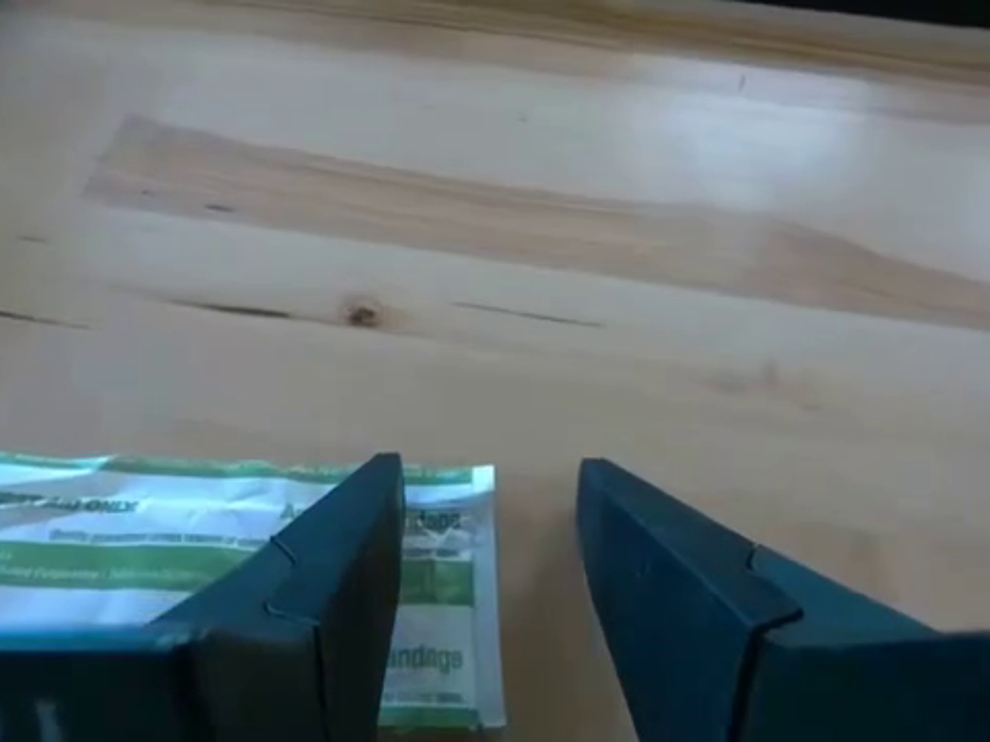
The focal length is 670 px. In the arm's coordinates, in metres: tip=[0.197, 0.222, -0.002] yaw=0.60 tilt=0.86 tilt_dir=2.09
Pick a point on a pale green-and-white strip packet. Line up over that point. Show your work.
Pale green-and-white strip packet: pixel (56, 538)
Going straight down, the gripper lands at: (501, 495)
Error right in the picture ~ -0.071 m
Error up in the picture ~ -0.007 m
Picture right, in the arm's axes = (cos(yaw), sin(yaw)) = (cos(0.60), sin(0.60)) = (0.825, 0.565)
Picture up, in the arm's axes = (-sin(yaw), cos(yaw)) = (-0.565, 0.825)
Move = error right * picture right + error up * picture up = -0.071 * (0.825, 0.565) + (-0.007) * (-0.565, 0.825) = (-0.055, -0.046) m
New position = tip + move = (0.197, 0.222) + (-0.055, -0.046) = (0.142, 0.176) m
Length of the move = sqrt((-0.055)**2 + (-0.046)**2) = 0.072 m
Already lined up (within 0.02 m)? 0.072 >= 0.02, so no
